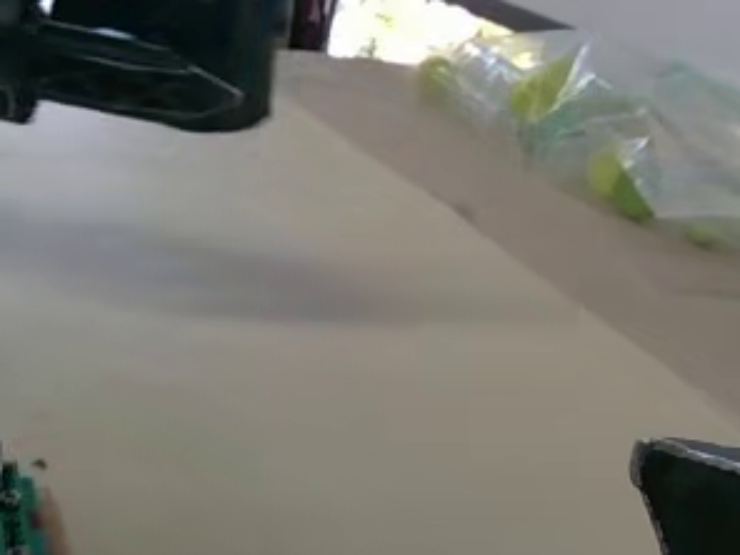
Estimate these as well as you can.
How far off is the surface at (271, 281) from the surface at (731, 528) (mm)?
It's about 317 millimetres.

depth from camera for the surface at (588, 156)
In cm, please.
Somewhere near 65 centimetres.

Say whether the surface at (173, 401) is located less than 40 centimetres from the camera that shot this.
Yep.

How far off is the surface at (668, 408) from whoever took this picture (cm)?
The surface at (668, 408) sits about 38 centimetres away.

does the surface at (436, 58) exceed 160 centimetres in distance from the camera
Nope.

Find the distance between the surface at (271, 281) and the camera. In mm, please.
398 millimetres, roughly.

